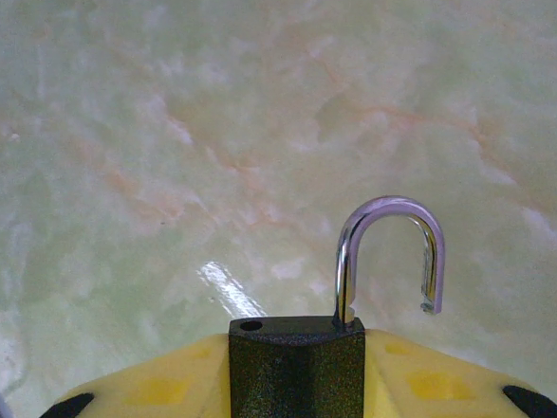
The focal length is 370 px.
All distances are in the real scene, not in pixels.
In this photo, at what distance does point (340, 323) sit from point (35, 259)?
0.198m

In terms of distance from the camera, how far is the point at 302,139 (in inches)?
6.06

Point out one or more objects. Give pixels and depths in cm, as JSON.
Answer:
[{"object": "black padlock", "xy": [297, 367], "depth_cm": 8.0}]

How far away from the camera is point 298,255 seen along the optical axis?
0.500 feet

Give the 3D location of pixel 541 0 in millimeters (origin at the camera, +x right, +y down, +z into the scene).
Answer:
(90, -71, 122)

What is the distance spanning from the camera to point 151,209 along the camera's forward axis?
183 millimetres

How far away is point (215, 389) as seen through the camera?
6.9 centimetres

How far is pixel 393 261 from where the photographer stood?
138 mm

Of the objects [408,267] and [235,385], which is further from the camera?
[408,267]

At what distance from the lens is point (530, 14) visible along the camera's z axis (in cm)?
12.3

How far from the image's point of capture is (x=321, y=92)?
0.151m

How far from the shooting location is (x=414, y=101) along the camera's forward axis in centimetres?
13.7

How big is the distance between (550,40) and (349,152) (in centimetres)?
7.7

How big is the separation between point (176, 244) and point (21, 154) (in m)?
0.124

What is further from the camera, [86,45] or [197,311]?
[86,45]

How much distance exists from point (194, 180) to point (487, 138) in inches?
4.83

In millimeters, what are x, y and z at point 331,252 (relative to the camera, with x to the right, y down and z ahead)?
(21, 17, 147)

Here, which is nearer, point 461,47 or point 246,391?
point 246,391
